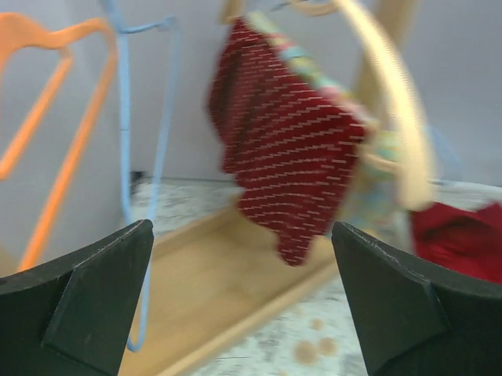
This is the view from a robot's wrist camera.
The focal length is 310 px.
Query: Is the gripper going to be short of the red garment at (290, 141) even after moving 40cm in the direction it points?
Result: no
Query: Is the red garment at (290, 141) rightward of where the gripper currently is?
Result: yes
